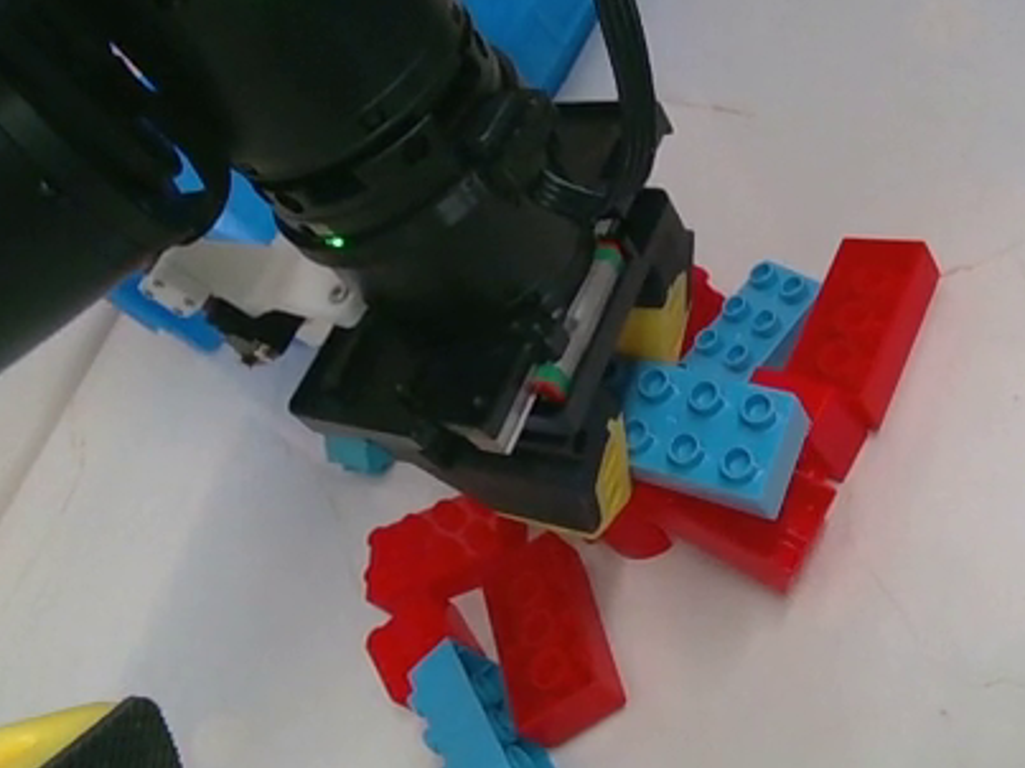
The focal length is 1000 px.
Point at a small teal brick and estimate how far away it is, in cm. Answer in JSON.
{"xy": [718, 438], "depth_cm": 27.4}
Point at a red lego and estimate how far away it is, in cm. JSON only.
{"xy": [565, 687], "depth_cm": 31.2}
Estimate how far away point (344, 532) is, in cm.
44.3
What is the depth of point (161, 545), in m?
0.511
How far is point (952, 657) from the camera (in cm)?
28.0
